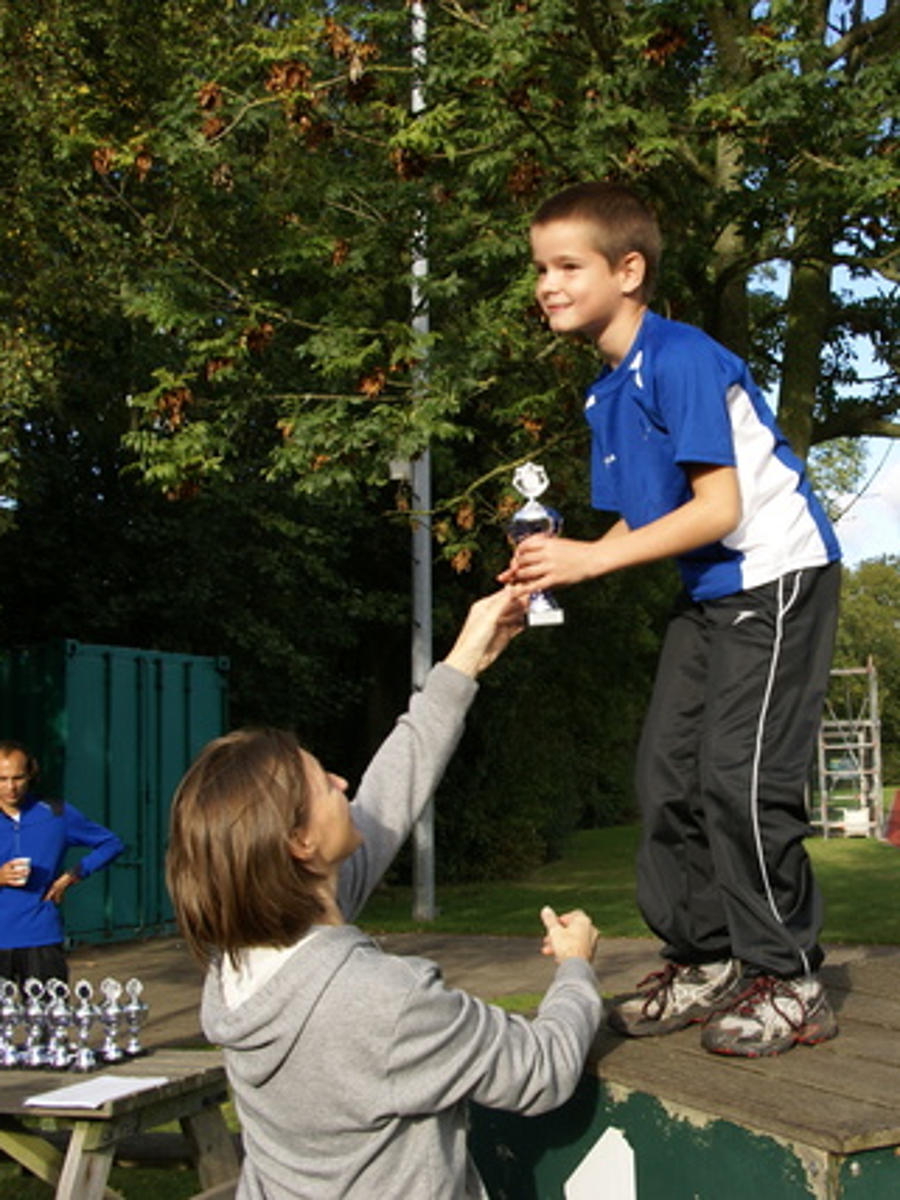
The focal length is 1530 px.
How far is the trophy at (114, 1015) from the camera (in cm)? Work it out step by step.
Edges: (109, 977), (112, 1064)
True span ≈ 31.1 cm
Apparent span = √((112 - 109)² + (1064 - 977)²) = 87 px
Depth = focal length · true span / apparent span = 1530 · 31.1 / 87 = 546.9 cm
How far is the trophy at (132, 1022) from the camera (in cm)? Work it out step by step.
Edges: (136, 978), (130, 1057)
True span ≈ 29.1 cm
Apparent span = √((136 - 130)² + (1057 - 978)²) = 79 px
Depth = focal length · true span / apparent span = 1530 · 29.1 / 79 = 563.6 cm
